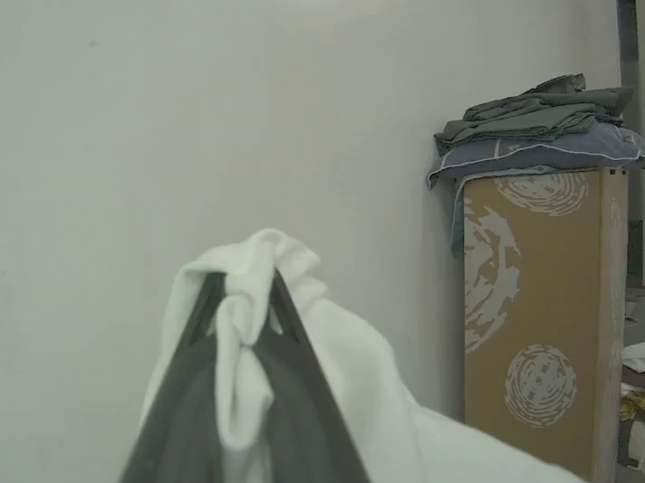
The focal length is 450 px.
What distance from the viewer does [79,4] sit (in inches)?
15.97

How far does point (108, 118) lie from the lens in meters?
0.442

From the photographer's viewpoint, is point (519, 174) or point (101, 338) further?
point (519, 174)

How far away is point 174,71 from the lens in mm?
493

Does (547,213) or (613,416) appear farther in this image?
(613,416)

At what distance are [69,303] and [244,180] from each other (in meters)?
0.262

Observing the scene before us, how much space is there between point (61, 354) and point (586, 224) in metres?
0.827

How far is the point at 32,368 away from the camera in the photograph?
1.351ft

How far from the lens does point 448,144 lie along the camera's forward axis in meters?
0.947

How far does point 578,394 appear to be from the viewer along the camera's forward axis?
2.897ft

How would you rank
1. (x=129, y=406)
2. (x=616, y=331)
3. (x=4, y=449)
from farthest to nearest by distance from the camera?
1. (x=616, y=331)
2. (x=129, y=406)
3. (x=4, y=449)

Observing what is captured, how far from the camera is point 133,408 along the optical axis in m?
0.500

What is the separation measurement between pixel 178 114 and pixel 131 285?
20.6 cm

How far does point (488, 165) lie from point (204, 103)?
1.865 ft

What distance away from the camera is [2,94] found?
36.5 cm

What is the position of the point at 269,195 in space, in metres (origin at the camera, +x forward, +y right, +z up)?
(0.625, -0.076, 0.063)

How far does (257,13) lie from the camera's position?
574 mm

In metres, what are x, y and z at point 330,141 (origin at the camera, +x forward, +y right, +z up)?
(0.709, 0.010, 0.157)

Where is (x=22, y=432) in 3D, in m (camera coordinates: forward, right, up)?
(0.410, -0.294, -0.190)

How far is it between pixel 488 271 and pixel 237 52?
0.639 meters

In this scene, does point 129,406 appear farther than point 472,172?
No

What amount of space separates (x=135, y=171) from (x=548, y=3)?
1.449 metres

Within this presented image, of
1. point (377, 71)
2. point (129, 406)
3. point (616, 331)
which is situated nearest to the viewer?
point (129, 406)
